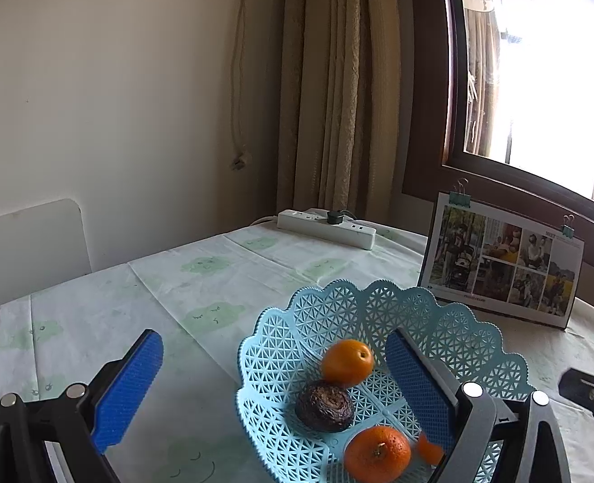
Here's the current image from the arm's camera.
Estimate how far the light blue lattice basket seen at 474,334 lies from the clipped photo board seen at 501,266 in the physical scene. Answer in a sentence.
They're about 177 millimeters apart.
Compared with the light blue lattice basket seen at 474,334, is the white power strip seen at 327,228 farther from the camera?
Yes.
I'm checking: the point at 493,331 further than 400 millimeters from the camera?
No.
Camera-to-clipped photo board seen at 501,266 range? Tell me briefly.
314 millimeters from the camera.
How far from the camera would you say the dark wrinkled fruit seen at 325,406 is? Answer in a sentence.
I'd say 154 millimeters.
